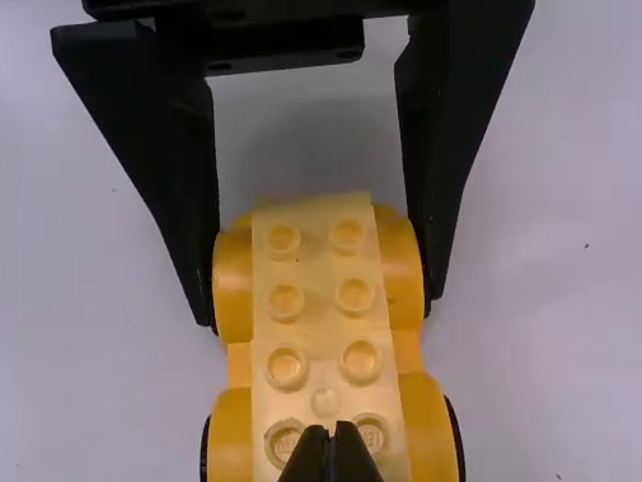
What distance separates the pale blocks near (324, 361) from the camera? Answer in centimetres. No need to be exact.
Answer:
I'd say 11 centimetres.
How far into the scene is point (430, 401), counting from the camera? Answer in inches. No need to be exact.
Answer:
Around 4 inches.
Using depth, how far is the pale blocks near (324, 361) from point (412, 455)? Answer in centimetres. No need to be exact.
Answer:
~3 centimetres
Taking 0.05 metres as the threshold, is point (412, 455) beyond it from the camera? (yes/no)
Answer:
Yes.
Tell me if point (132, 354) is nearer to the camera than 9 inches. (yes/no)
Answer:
Yes.
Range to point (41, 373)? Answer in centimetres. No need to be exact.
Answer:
Maybe 15 centimetres.
